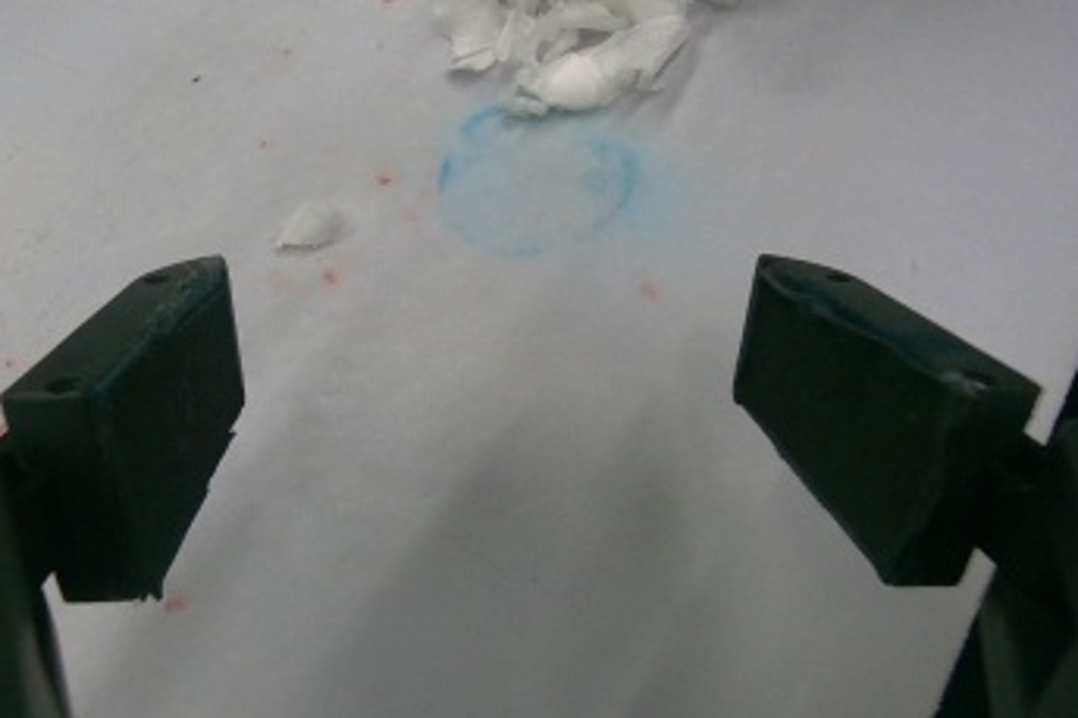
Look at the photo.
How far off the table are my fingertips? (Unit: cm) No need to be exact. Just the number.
3
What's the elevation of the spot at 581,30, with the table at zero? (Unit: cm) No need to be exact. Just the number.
0
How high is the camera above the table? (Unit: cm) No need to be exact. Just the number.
12
